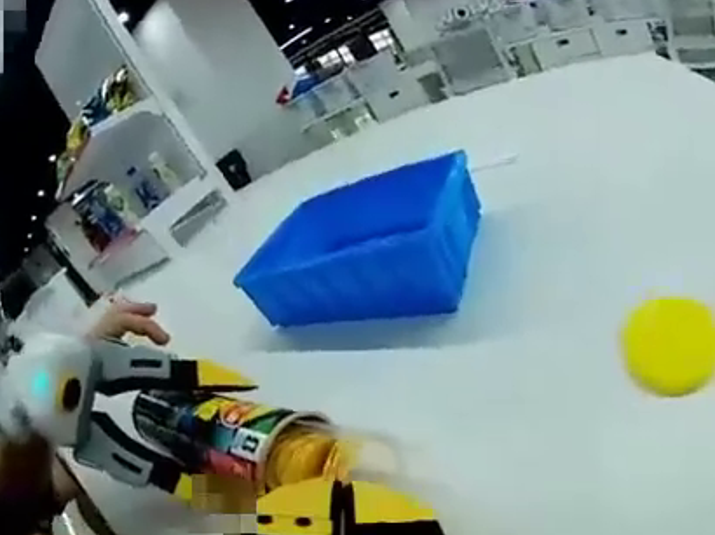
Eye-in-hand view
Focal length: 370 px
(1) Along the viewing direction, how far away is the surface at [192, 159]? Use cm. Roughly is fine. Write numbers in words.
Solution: One hundred twenty-three centimetres.
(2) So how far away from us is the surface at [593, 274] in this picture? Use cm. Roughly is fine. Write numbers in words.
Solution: Twenty-four centimetres.
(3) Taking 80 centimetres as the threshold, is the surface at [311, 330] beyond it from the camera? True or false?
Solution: False.
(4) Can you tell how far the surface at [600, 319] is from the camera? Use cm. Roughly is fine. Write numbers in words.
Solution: Twenty-one centimetres.
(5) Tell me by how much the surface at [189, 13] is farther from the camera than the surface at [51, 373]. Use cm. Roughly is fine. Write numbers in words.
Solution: Two hundred twenty-one centimetres.
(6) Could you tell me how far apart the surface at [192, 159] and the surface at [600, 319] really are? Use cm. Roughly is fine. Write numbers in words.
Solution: One hundred thirty-five centimetres.
